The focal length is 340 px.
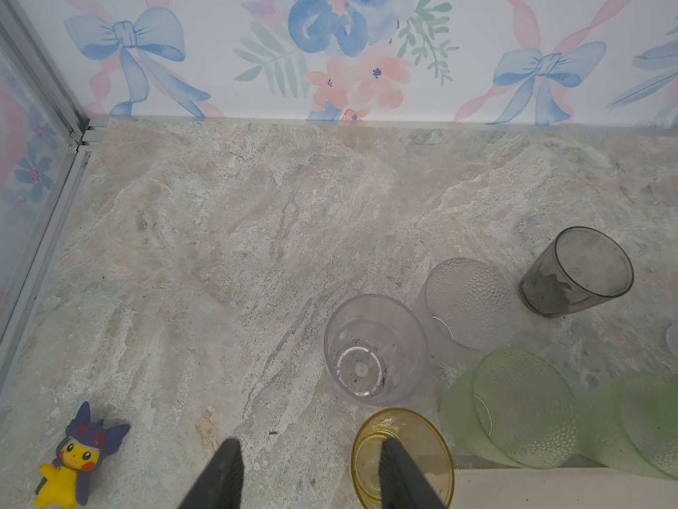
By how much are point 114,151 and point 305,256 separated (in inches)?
12.09

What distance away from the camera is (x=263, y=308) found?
36.7 cm

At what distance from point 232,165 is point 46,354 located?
0.955 feet

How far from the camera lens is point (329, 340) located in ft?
0.889

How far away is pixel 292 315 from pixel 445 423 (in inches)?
7.05

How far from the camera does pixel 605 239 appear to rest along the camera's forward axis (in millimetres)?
361

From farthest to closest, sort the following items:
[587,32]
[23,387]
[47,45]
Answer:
[587,32]
[47,45]
[23,387]

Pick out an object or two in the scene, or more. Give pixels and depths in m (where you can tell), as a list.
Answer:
- yellow-and-purple toy [76,458]: 0.255 m
- yellow glass [423,448]

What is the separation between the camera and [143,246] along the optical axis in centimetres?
38.6

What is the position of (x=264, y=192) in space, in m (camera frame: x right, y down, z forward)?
(-0.101, -0.076, 0.442)

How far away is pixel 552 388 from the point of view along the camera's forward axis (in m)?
0.260

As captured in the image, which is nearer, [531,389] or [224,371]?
[531,389]

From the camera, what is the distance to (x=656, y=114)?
591 mm

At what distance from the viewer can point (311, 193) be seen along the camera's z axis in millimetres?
449

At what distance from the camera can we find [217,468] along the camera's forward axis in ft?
0.252

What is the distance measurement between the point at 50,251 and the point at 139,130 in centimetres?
19.5

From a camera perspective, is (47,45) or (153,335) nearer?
(153,335)

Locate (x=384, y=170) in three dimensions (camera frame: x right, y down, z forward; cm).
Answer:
(6.2, -11.0, 48.2)
